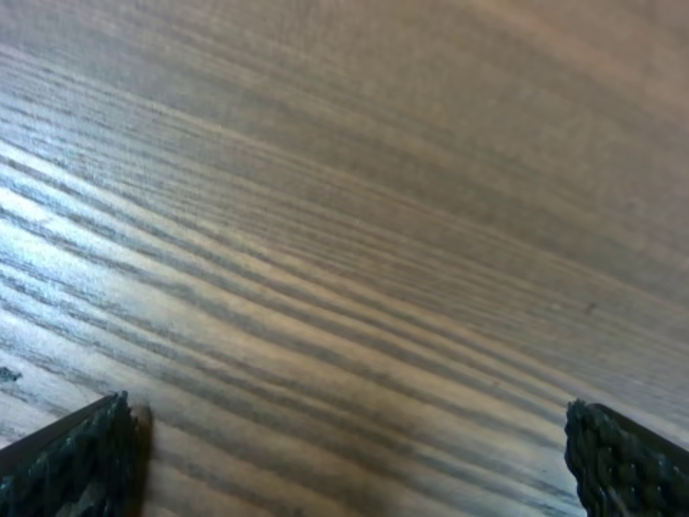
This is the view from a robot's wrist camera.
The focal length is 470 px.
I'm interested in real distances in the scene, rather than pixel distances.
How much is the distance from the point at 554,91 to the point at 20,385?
189 millimeters

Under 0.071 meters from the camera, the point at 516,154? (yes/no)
no

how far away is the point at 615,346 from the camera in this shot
145 millimeters

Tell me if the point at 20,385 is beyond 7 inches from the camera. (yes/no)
no

